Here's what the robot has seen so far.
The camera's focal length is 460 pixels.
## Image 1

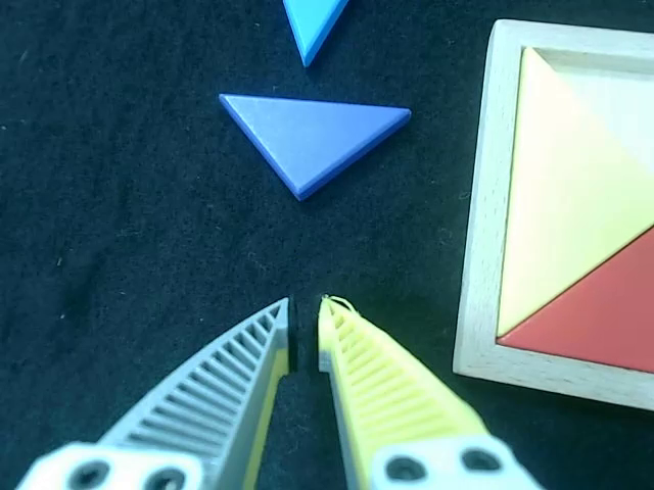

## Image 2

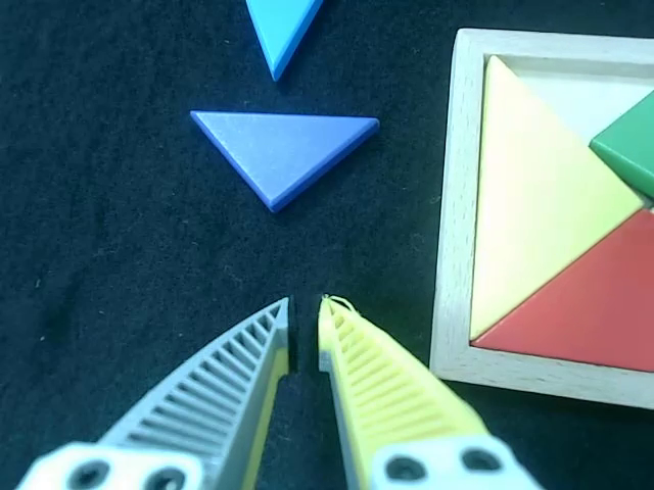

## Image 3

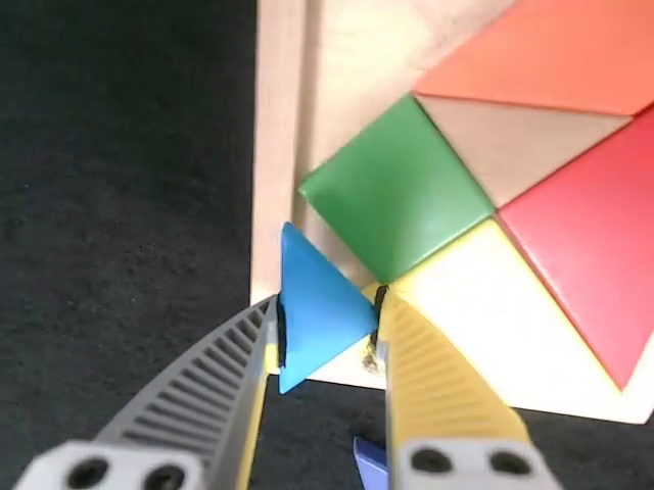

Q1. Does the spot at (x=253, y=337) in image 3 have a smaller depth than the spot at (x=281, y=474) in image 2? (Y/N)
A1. Y

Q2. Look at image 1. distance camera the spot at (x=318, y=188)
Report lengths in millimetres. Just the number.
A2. 153

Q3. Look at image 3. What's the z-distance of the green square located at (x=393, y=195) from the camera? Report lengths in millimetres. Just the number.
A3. 119

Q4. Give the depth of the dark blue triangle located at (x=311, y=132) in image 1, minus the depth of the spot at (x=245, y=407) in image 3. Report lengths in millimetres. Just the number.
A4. 61

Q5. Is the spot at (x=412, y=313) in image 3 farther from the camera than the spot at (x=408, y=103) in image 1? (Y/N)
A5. N

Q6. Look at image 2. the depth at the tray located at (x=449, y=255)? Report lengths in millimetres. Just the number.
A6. 146

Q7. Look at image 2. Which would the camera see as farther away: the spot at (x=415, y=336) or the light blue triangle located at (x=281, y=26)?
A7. light blue triangle located at (x=281, y=26)

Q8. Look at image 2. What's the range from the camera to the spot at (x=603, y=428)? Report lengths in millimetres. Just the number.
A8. 134

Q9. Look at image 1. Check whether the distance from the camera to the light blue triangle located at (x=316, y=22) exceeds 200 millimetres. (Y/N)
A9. N

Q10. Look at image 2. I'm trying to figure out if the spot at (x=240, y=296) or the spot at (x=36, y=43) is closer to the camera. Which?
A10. spot at (x=240, y=296)

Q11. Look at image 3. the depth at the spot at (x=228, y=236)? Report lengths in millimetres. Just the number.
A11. 133

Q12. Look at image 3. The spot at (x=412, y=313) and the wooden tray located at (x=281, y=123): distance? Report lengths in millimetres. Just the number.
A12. 58

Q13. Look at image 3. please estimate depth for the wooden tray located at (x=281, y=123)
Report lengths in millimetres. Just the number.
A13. 116

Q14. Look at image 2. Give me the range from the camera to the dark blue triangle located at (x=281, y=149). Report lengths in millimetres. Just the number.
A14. 154

